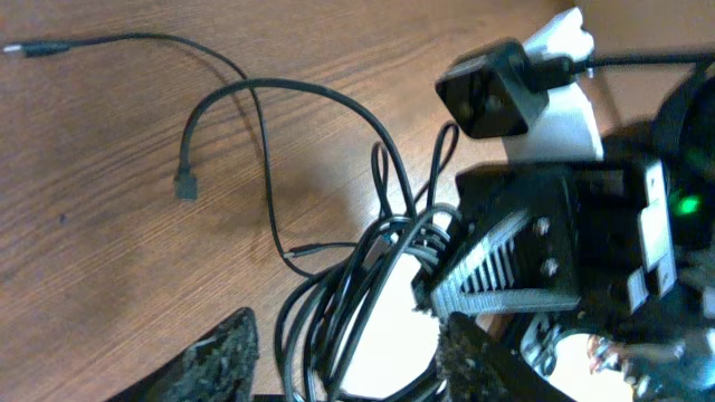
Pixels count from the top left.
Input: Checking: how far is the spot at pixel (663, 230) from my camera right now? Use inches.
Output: 6.3 inches
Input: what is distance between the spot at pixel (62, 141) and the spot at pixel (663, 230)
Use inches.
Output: 12.5 inches
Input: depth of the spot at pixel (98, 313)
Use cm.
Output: 20.9 centimetres
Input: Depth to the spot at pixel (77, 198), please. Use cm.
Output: 21.2 centimetres
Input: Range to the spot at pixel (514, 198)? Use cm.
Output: 16.5 centimetres
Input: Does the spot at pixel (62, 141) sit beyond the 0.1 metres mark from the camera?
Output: yes
